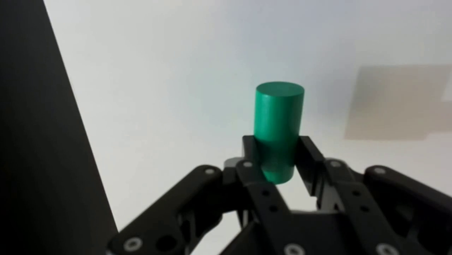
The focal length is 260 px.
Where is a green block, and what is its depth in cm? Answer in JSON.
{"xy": [280, 96], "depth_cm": 14.1}
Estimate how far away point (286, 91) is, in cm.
14.6
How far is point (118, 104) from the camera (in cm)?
22.1
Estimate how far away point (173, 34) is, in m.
0.189
